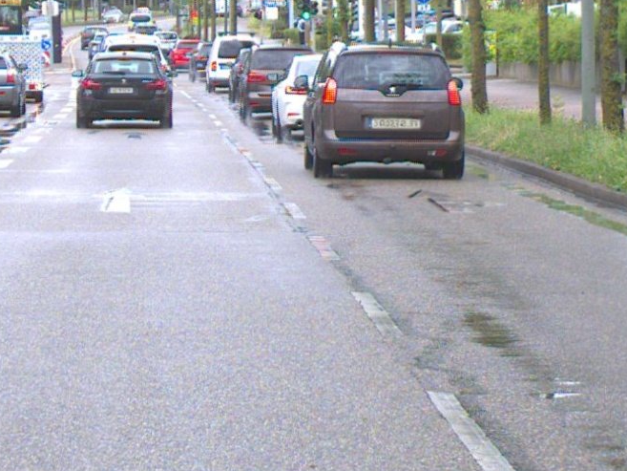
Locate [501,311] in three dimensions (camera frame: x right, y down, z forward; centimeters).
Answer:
(111, 45, 1937)

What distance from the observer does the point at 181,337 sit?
56.4ft

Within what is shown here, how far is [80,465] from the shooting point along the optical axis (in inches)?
478

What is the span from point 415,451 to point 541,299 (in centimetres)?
734

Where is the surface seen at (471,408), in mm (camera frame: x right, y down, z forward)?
(690, 744, 14328)

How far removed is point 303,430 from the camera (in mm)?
13238

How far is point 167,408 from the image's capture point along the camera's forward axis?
549 inches

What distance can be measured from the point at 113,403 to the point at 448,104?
2420 centimetres

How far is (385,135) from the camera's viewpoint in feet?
125

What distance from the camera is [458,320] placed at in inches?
735

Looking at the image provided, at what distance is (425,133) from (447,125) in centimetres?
33

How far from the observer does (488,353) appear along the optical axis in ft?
55.1

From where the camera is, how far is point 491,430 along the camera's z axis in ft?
43.8

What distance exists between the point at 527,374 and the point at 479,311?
357 cm

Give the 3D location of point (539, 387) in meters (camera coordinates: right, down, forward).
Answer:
(1.05, 0.69, 15.24)

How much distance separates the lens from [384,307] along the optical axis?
19.3 meters
